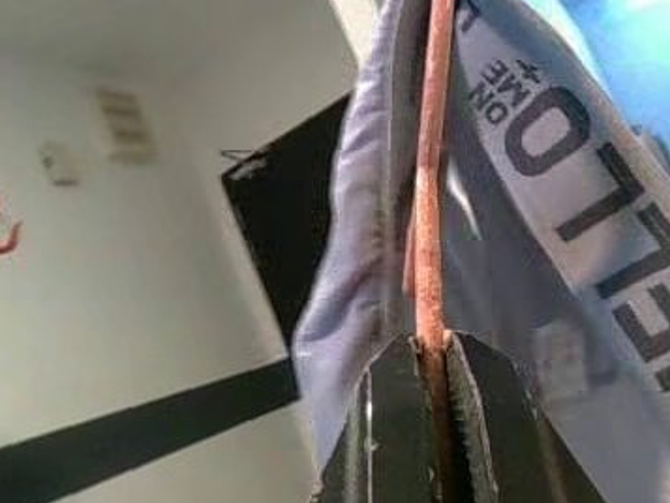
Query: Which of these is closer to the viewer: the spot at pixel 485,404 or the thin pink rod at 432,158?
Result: The spot at pixel 485,404
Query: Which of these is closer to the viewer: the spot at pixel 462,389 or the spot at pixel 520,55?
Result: The spot at pixel 462,389
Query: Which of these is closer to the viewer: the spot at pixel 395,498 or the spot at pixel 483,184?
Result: The spot at pixel 395,498
